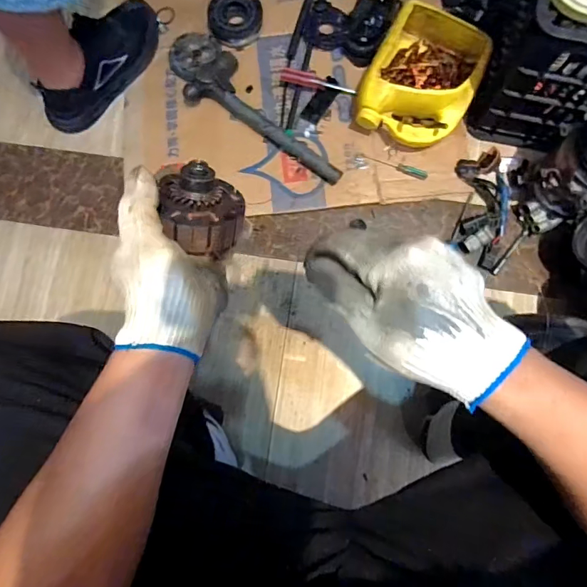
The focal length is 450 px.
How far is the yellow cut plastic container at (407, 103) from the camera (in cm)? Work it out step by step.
Endpoints: (453, 15), (391, 140)
Actual span ≈ 24.5 cm
Span in pixels = √((453 - 391)² + (140 - 15)²) = 140 px
Depth = focal length × actual span / span in pixels = 450 × 24.5 / 140 = 78.8 cm
